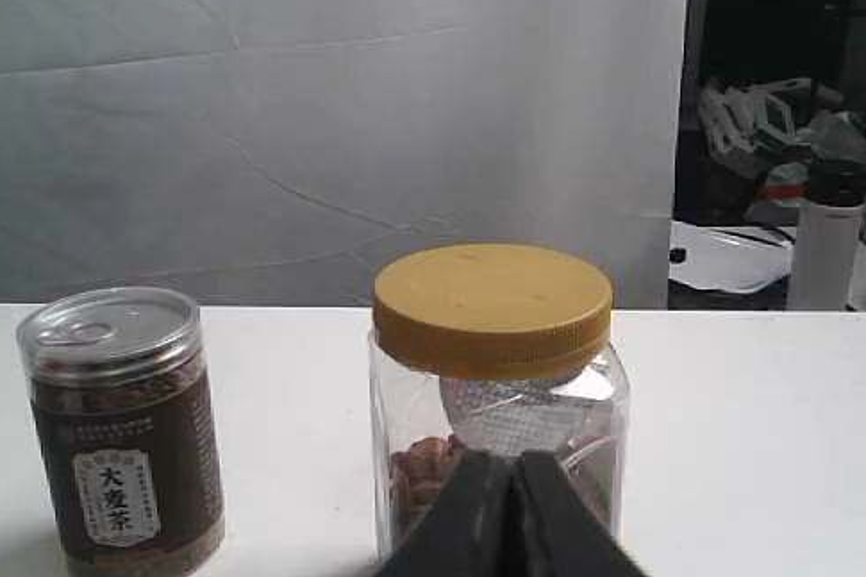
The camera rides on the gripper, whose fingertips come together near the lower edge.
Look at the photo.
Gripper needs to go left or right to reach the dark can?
Left.
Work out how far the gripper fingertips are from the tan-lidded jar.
Around 209 mm.
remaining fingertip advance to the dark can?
Around 246 mm.
